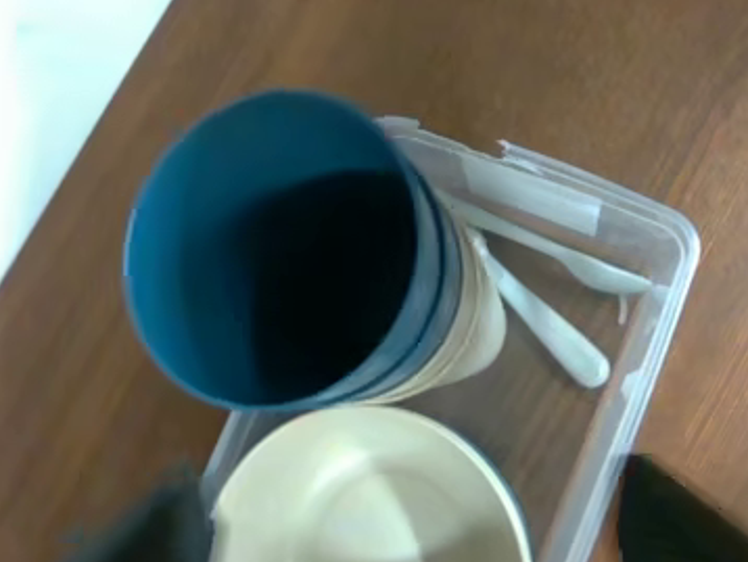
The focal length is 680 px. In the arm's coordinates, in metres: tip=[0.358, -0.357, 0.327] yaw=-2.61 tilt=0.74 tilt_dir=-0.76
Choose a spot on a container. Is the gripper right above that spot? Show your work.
Container: at (554, 429)
Going straight down, the gripper lands at: (552, 440)
Gap right in the image ≈ 0.001 m
Gap up in the image ≈ 0.008 m
Image right, in the arm's axes = (cos(yaw), sin(yaw)) = (cos(-2.61), sin(-2.61)) = (-0.862, -0.507)
Image up, in the arm's axes = (-sin(yaw), cos(yaw)) = (0.507, -0.862)
Move = gap right × image right + gap up × image up = 0.001 × (-0.862, -0.507) + 0.008 × (0.507, -0.862) = (0.003, -0.007) m
New position = tip + move = (0.358, -0.357) + (0.003, -0.007) = (0.361, -0.364) m
Distance to move = √(0.003² + (-0.007)²) = 0.008 m
Lined up (within 0.02 m)? 0.008 < 0.02, so yes
